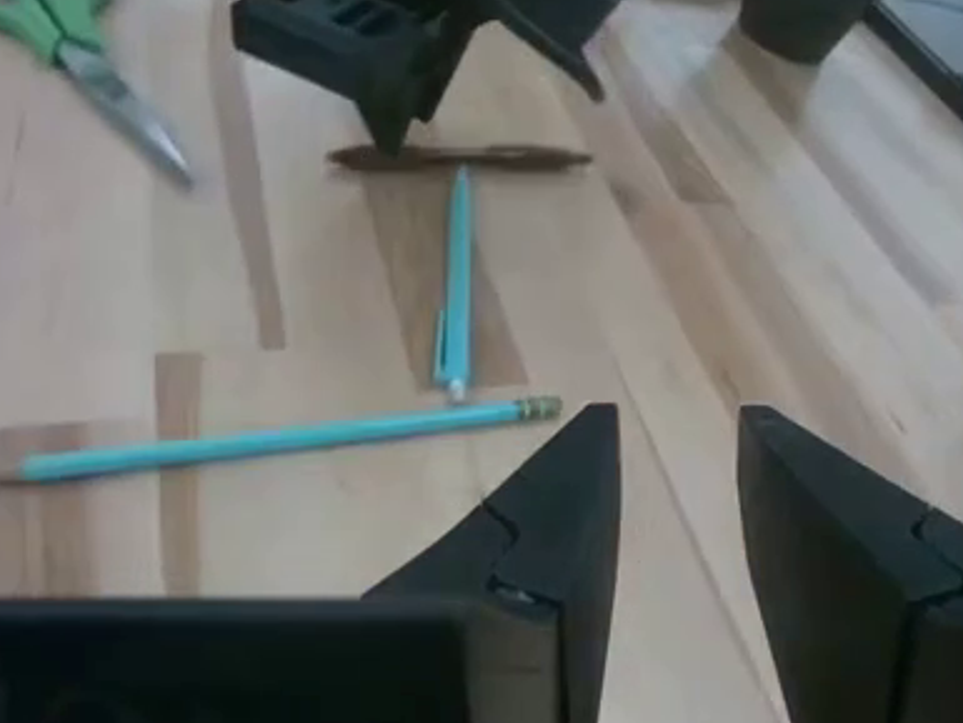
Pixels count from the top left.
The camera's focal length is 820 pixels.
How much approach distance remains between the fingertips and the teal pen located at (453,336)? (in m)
Approximately 0.203 m
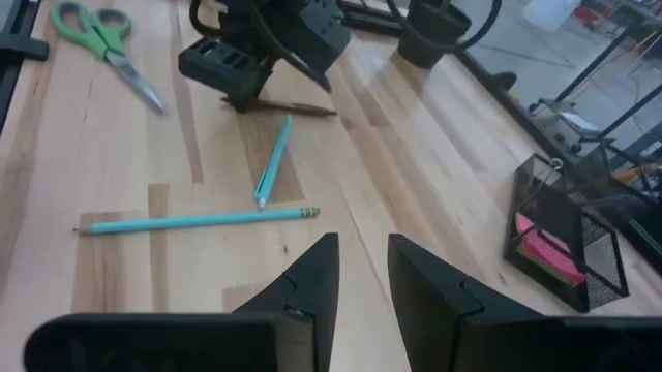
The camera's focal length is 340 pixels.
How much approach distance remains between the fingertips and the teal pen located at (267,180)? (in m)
Approximately 0.205 m
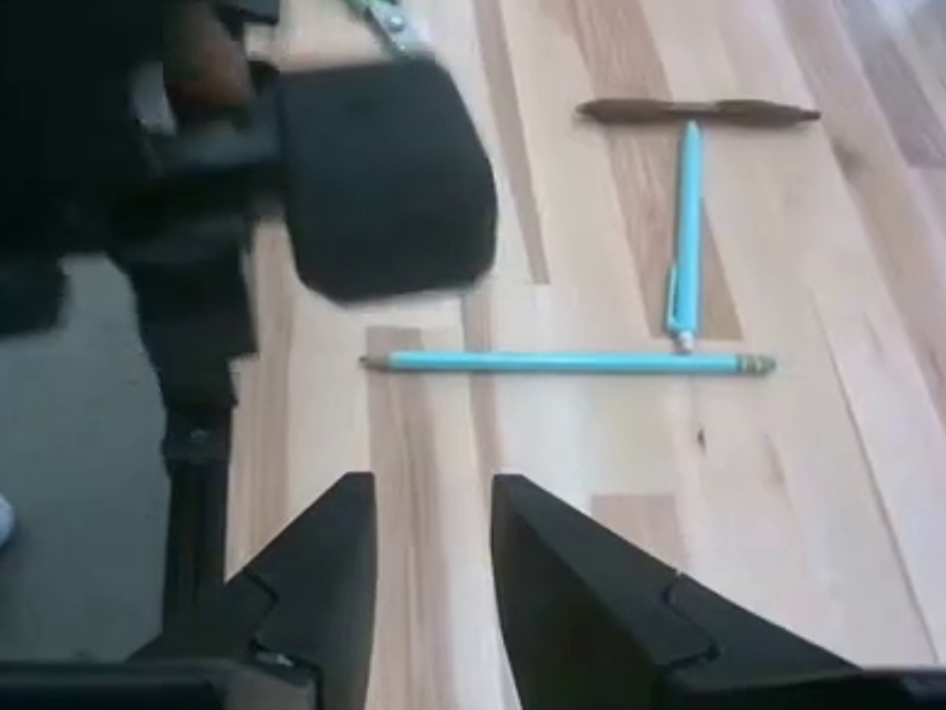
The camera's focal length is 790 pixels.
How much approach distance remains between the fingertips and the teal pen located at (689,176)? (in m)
Approximately 0.310 m
